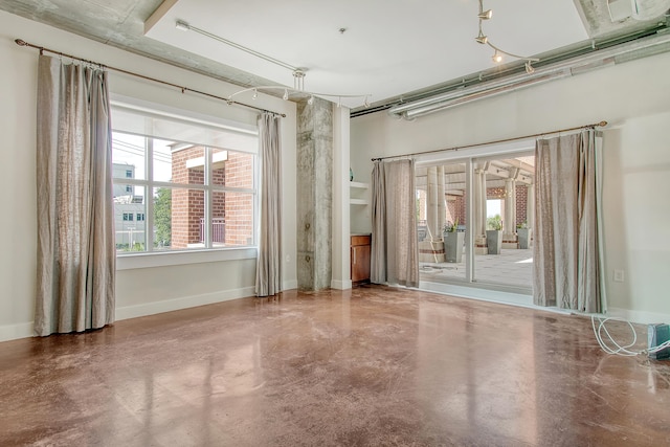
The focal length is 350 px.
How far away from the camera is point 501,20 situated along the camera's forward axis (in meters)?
3.21

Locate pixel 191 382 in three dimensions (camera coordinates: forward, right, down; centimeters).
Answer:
(254, -103, 114)

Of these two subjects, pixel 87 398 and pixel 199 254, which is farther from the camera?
pixel 199 254

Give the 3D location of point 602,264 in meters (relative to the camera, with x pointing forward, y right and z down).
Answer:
(4.05, 3.07, 0.47)

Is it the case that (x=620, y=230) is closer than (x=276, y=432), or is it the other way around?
(x=276, y=432)

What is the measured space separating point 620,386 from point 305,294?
12.8 ft

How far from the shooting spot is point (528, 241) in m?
6.42

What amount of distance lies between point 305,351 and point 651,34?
15.8 ft

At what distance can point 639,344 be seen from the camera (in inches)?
129

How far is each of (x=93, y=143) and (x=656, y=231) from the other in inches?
244

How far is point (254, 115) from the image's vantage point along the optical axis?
546 cm

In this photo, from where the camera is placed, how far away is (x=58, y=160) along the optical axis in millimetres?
3594

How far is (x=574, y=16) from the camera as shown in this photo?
10.3 feet

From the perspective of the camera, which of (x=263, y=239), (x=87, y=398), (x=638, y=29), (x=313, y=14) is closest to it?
(x=87, y=398)

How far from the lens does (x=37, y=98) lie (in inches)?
140

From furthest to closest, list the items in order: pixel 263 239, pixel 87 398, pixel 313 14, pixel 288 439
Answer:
pixel 263 239 → pixel 313 14 → pixel 87 398 → pixel 288 439

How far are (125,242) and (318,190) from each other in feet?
9.41

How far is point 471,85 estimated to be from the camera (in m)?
4.99

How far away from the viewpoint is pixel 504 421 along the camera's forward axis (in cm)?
204

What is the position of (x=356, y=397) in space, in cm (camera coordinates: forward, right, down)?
(232, 14, 114)

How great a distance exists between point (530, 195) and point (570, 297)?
1.75 metres

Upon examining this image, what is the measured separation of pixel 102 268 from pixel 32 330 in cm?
82

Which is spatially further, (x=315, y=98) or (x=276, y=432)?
(x=315, y=98)
